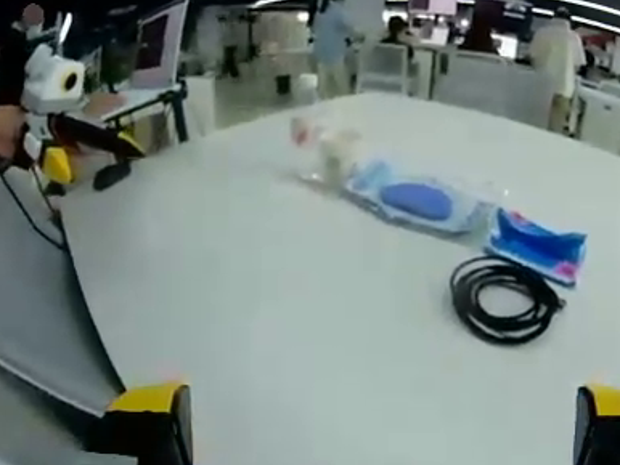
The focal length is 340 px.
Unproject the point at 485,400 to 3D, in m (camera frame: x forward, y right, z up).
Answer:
(0.220, 0.135, -0.136)

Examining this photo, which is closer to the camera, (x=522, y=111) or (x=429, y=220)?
(x=429, y=220)

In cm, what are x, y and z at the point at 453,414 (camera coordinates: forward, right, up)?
(21.7, 10.5, -14.2)

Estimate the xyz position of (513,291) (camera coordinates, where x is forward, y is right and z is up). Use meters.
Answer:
(0.318, 0.218, -0.065)

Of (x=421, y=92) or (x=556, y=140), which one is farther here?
(x=421, y=92)

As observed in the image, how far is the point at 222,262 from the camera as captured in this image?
409 mm

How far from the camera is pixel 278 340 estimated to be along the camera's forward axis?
0.989 feet

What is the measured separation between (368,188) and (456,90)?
96.8 centimetres

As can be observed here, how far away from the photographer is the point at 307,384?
0.26m

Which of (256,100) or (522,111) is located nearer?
(522,111)

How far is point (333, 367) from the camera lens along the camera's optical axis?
270 millimetres

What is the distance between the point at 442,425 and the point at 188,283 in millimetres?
306

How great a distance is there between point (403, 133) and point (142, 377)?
0.75 m

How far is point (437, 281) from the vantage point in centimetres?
34.7

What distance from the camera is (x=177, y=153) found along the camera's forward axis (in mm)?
790

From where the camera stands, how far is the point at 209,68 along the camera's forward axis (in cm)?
518.6

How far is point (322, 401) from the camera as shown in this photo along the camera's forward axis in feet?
0.80

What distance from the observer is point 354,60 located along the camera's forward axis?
347.8 cm

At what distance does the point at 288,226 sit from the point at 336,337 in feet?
0.67

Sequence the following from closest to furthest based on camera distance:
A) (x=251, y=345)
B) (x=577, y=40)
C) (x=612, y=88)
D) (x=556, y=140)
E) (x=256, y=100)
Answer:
(x=251, y=345) → (x=556, y=140) → (x=577, y=40) → (x=612, y=88) → (x=256, y=100)

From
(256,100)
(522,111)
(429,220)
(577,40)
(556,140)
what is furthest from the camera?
(256,100)

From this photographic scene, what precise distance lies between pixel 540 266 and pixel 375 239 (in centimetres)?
21.2

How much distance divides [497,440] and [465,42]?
301.9cm
